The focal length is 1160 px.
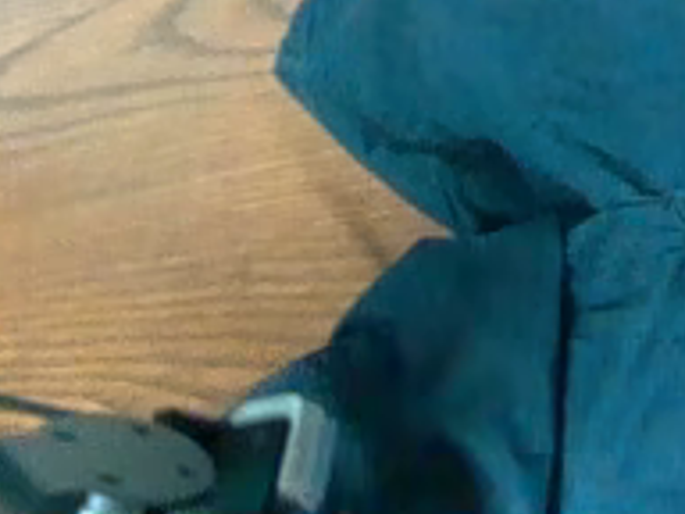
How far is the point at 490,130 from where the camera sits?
604 millimetres

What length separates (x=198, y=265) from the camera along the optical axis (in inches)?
28.45

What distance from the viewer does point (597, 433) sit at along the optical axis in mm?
505

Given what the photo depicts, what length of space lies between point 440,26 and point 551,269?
17.3 cm

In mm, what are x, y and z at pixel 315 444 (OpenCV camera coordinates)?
(-8, 75, 478)

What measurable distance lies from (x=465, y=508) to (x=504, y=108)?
0.206 m

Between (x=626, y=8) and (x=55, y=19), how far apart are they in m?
0.464

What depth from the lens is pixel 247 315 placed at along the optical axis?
0.685 meters

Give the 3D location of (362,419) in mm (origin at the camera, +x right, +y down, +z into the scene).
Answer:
(12, 79, 575)

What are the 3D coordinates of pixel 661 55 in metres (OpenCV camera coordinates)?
(0.153, -0.098, 0.542)

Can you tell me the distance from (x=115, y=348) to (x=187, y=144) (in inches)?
5.15

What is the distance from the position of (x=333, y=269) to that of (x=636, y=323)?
19.7cm

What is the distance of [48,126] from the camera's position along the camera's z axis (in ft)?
2.818

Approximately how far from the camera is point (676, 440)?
0.478m

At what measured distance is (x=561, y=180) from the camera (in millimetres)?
564

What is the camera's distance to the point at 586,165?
1.820ft

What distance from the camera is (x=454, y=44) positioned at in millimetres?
636
